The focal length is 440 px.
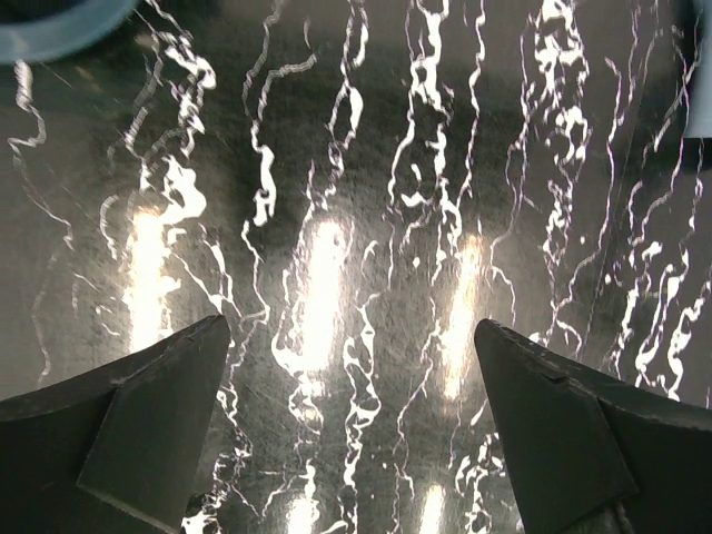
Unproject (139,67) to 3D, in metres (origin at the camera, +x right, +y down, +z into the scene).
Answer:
(-0.134, -0.125, 0.263)

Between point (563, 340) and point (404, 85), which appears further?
point (563, 340)

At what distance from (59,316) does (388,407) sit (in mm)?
247

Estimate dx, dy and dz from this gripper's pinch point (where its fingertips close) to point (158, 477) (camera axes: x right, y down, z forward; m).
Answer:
(-0.044, 0.028, -0.051)

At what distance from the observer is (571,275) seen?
37.9 centimetres

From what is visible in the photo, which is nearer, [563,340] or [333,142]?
[333,142]

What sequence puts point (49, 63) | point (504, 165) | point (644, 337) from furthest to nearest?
point (644, 337) > point (504, 165) > point (49, 63)

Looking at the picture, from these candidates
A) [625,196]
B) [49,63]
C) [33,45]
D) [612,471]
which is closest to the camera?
[612,471]

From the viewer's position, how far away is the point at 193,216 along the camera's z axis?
28.8 centimetres

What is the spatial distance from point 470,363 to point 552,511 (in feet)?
0.930

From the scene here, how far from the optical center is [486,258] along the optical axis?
353 millimetres

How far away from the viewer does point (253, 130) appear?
0.942ft

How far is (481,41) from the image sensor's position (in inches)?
12.44

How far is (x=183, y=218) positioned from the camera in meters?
0.287

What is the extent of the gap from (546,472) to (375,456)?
291mm

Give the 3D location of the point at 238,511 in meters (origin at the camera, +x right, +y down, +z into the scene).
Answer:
(-0.094, 0.190, 0.340)

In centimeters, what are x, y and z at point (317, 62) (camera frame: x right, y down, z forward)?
(-2.7, -14.0, 28.9)

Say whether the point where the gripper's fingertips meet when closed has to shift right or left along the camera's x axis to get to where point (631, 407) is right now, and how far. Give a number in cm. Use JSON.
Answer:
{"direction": "right", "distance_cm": 4.8}

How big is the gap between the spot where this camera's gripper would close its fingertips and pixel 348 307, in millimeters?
181

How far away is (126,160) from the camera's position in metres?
0.271

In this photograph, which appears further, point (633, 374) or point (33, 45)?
point (633, 374)

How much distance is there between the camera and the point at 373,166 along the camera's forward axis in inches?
12.34

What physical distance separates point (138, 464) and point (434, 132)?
0.290 metres

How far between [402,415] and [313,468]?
0.084 meters

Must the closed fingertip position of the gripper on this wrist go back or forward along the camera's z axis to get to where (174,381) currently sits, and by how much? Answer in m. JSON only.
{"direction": "back", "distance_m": 0.044}

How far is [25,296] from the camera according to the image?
0.271 m

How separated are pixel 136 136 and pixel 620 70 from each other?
0.372m
